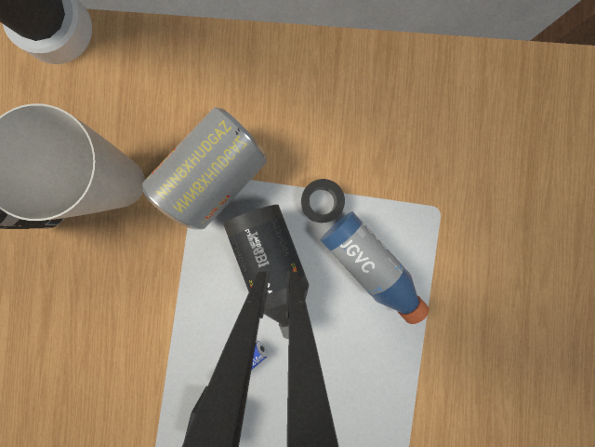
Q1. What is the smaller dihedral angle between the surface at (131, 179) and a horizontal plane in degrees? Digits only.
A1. 77

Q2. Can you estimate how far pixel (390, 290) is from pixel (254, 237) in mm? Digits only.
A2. 148

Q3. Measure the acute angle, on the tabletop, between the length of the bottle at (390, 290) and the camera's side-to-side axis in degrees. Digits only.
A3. 47

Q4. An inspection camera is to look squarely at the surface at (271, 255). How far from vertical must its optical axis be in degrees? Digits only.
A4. 16

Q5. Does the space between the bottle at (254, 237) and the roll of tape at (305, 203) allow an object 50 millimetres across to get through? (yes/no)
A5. no

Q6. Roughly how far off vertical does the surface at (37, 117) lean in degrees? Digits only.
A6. 10

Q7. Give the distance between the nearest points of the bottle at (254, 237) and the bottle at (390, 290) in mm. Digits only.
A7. 29

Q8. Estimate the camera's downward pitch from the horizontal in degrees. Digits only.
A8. 90

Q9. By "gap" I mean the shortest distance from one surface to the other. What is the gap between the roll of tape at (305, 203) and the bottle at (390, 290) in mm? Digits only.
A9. 6

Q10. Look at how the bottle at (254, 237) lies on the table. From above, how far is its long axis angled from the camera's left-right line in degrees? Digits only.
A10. 69

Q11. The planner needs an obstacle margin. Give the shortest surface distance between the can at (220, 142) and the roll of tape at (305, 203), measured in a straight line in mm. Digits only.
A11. 52

